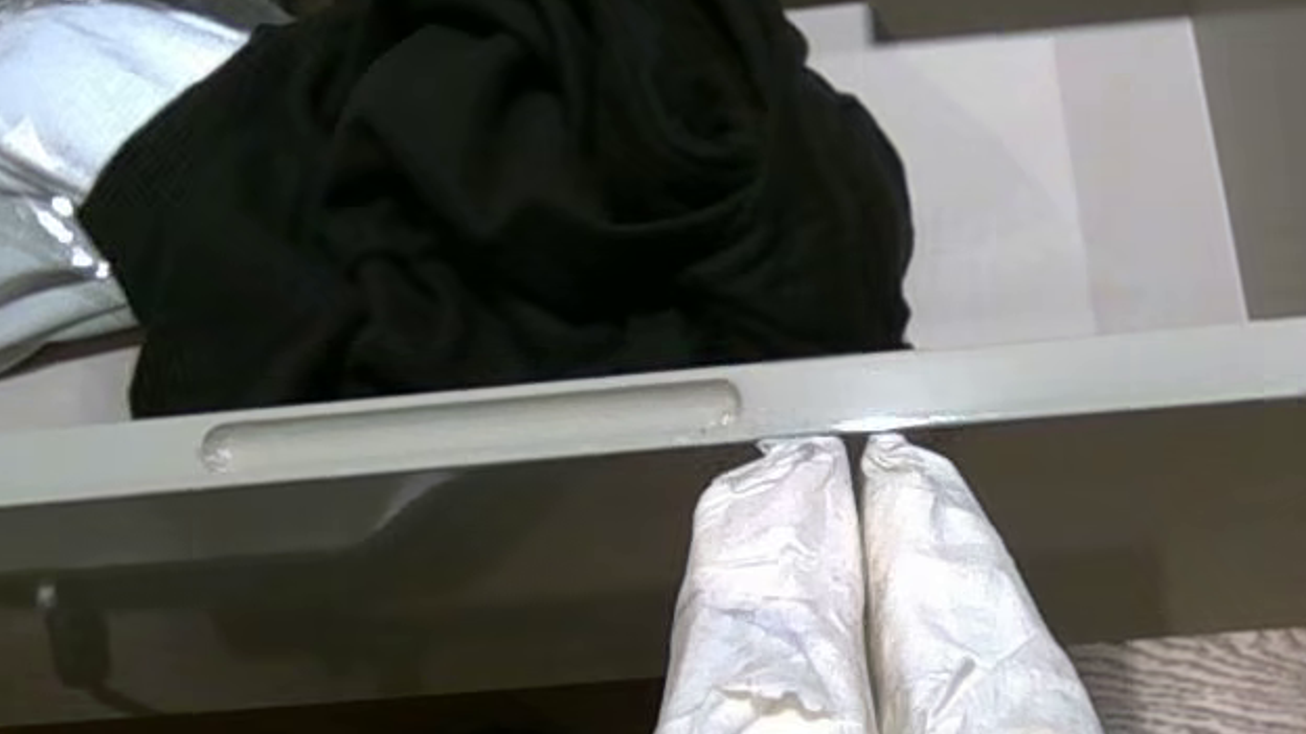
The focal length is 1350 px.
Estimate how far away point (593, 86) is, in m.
0.392
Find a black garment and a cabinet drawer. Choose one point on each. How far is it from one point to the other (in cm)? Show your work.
Black garment: at (520, 174), depth ≈ 39.3 cm
Cabinet drawer: at (1254, 404), depth ≈ 29.8 cm
Gap in the image plane ≈ 19.5 cm
Depth gap = 39.3 − 29.8 = 9.5 cm
Total distance = √(gap in the image plane² + depth gap²) = √(19.5² + 9.5²) = 21.7 cm
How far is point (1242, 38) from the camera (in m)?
0.485
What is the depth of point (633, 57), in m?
0.382
